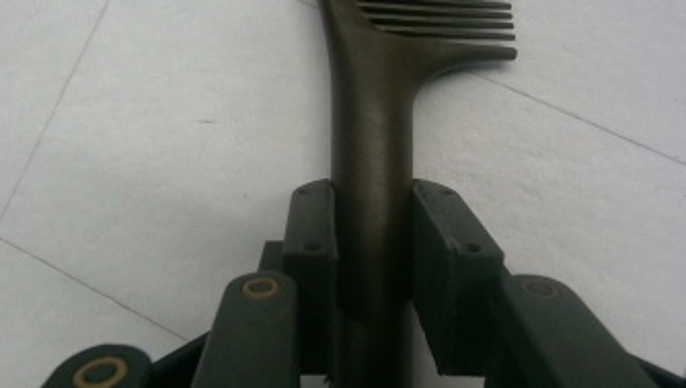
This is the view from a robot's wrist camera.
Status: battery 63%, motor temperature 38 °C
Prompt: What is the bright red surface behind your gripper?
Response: The surface is whitish-grey, not red.

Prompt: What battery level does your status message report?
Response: My status message reports a battery level of 63%.

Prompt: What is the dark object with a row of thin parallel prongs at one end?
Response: It looks like a comb with a thick handle.

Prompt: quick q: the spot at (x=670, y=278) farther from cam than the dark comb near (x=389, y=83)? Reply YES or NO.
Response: YES

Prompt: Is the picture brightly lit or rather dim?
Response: Rather dim, with muted colours.

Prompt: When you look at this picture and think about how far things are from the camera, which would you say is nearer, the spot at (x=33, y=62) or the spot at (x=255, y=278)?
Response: That would be the spot at (x=255, y=278).

